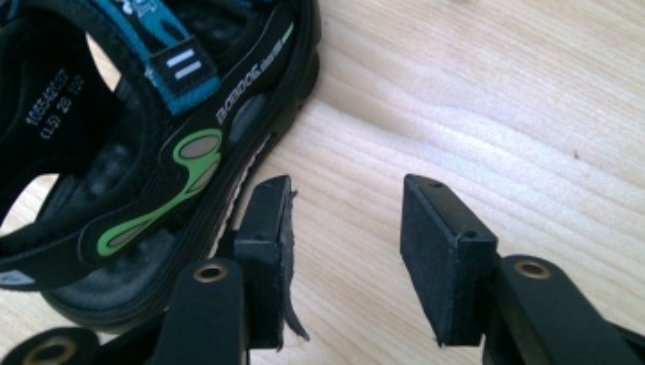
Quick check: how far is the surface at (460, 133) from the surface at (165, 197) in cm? 12.9
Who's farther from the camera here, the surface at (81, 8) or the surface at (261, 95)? surface at (261, 95)
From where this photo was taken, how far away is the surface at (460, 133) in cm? 17.9
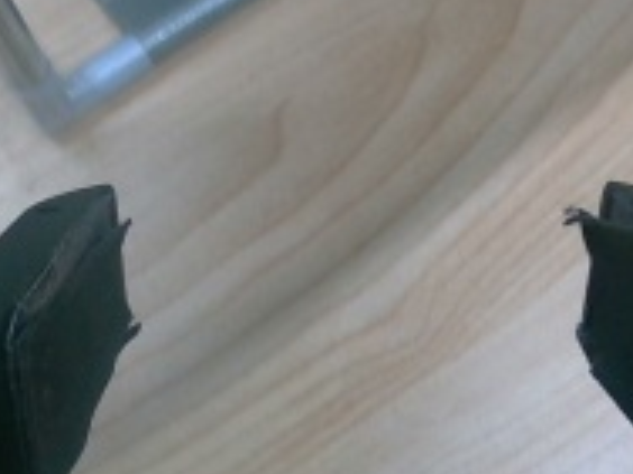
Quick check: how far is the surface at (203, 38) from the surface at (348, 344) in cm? 9.8
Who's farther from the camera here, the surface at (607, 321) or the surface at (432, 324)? surface at (432, 324)
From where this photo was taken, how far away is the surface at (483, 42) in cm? 21.8
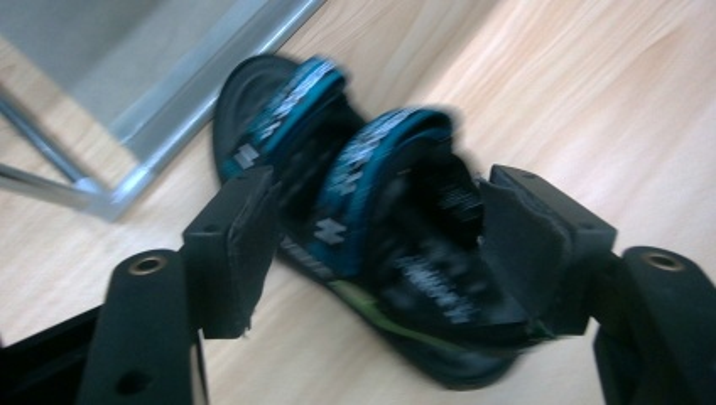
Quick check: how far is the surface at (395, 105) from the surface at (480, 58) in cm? 5.9
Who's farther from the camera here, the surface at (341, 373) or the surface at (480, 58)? surface at (480, 58)
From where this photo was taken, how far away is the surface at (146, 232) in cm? 20.1
